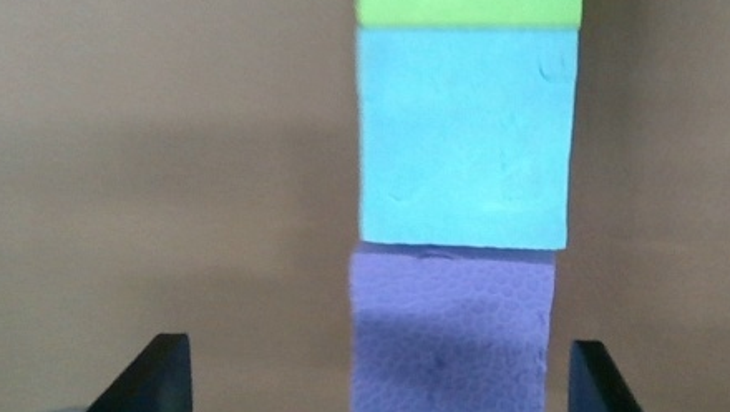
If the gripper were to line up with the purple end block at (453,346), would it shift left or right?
right

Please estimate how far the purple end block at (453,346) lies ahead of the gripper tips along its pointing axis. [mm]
19

